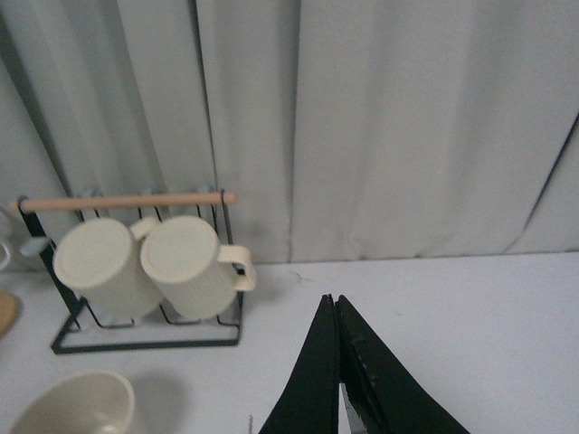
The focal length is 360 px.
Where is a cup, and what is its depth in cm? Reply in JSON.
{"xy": [185, 259], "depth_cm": 33.8}
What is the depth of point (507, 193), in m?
0.480
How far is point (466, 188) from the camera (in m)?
0.476
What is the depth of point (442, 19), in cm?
35.7
